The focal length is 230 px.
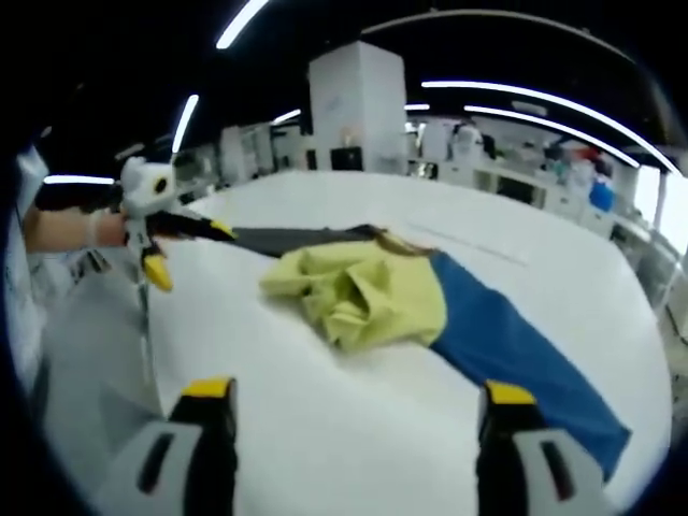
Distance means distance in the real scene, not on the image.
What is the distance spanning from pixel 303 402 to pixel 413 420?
0.100m

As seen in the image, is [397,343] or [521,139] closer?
[397,343]

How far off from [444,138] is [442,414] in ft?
8.411

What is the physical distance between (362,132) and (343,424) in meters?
2.944

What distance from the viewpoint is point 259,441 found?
0.145 m

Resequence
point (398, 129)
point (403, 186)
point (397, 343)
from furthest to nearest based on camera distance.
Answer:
point (398, 129), point (403, 186), point (397, 343)

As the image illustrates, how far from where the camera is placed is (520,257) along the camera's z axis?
14.51 inches

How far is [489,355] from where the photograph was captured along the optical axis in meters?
0.203

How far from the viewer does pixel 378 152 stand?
2.641 m

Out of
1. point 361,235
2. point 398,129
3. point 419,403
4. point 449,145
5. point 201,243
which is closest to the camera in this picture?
point 419,403

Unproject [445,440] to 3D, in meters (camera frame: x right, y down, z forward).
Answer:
(0.076, 0.135, 0.140)

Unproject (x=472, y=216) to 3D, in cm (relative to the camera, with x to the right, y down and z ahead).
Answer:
(33.6, -17.2, 56.3)

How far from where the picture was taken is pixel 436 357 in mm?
214

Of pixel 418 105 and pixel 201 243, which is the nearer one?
pixel 201 243

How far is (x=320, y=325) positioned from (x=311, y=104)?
3.552 m

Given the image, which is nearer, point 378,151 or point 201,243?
point 201,243

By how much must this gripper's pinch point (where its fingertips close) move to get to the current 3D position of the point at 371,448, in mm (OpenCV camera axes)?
(3, 82, 15)

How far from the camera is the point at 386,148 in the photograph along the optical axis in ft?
8.380

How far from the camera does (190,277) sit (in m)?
0.382

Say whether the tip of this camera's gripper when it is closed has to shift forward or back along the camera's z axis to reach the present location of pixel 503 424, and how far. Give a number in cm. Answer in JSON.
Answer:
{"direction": "back", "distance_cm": 6.9}

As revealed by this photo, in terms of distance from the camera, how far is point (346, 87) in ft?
7.045

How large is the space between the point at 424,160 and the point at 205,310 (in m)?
2.584

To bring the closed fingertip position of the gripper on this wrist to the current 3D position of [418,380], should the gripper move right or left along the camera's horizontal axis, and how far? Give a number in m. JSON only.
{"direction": "right", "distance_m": 0.051}

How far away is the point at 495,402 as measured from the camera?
7.4 cm

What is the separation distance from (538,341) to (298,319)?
1.012 ft

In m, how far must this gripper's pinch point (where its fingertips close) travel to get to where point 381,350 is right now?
0.105

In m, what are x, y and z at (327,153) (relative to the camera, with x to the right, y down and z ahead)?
(-0.383, -1.778, 2.873)
